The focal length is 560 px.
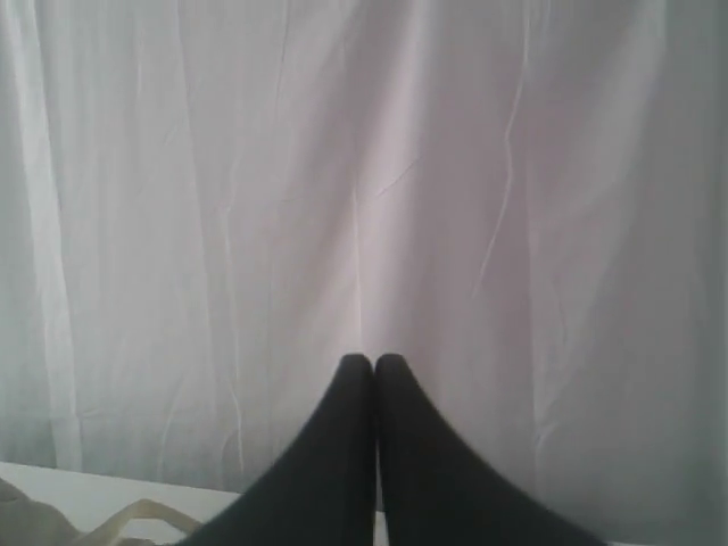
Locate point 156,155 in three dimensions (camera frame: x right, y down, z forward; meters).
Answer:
(-0.332, -0.154, 0.907)

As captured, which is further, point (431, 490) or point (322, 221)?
point (322, 221)

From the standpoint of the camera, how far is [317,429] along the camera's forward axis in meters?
0.088

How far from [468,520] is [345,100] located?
770 mm

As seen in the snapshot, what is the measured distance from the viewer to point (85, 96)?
3.042 ft

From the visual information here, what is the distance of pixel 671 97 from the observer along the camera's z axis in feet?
2.182

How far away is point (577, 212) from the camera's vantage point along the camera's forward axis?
2.360 feet

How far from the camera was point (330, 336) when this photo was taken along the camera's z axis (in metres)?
0.869

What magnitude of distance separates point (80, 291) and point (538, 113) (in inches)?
32.50

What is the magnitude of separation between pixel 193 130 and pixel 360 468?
2.851 ft

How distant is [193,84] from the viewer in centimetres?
86.3

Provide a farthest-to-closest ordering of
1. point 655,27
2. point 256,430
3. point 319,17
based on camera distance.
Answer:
point 256,430 > point 319,17 > point 655,27

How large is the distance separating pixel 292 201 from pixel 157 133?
253mm

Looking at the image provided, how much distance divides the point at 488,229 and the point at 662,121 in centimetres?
24.0

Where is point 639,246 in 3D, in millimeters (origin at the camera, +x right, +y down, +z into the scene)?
(344, -6, 703)

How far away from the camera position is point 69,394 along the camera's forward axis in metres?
1.063

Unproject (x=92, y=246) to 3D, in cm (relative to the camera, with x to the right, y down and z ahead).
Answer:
(-47.0, -0.8, 98.3)

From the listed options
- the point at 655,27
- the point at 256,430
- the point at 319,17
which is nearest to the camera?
the point at 655,27

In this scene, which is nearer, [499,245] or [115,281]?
[499,245]

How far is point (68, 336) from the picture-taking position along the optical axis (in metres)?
1.038

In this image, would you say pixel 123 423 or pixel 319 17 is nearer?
pixel 319 17

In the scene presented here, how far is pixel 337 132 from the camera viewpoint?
2.639 ft

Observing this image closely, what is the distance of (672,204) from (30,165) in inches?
39.79
